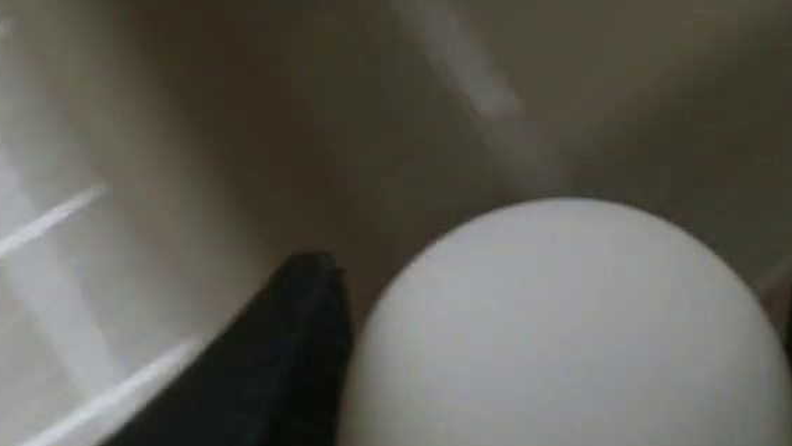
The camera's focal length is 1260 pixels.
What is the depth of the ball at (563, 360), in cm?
10.5
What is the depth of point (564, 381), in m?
0.101
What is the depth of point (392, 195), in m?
0.279
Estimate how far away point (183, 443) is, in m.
0.082
